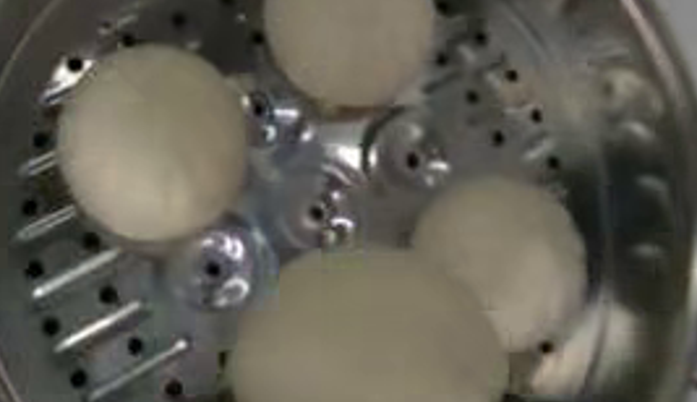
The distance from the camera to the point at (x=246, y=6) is 37.5 centimetres.
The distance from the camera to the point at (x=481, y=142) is 38.0 centimetres.
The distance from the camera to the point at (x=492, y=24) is 38.5 centimetres.
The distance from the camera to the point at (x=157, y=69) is 31.4 centimetres.
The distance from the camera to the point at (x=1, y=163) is 32.6 centimetres.
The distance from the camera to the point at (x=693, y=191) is 33.1 centimetres.
